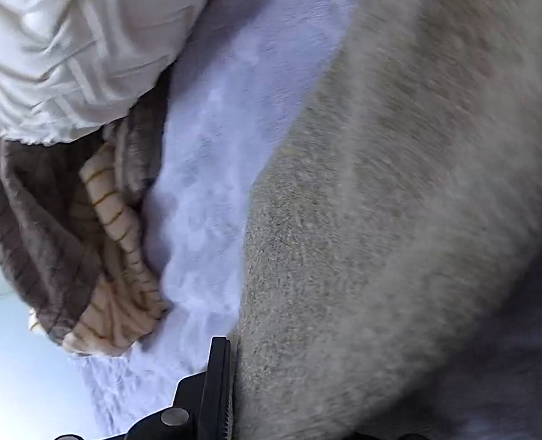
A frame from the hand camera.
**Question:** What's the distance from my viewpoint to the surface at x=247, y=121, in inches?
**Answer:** around 6.3 inches

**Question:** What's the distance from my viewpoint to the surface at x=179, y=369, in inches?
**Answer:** around 11.7 inches

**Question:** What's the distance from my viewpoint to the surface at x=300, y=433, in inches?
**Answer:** around 2.5 inches

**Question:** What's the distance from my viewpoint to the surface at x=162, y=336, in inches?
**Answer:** around 12.3 inches

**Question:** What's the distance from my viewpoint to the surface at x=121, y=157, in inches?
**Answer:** around 9.7 inches

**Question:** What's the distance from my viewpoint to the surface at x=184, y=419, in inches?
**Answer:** around 2.8 inches

